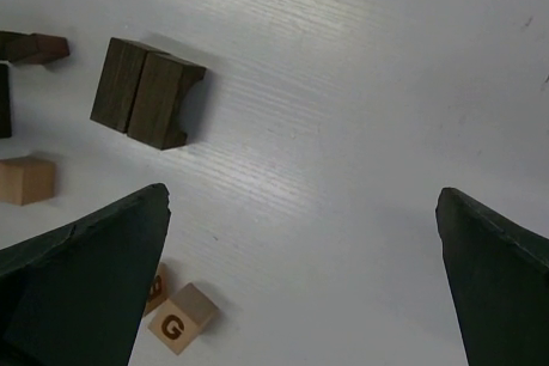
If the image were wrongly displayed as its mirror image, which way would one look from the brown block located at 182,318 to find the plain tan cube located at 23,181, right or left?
Right.
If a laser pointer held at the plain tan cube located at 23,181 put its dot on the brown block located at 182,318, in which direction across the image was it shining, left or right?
Right.
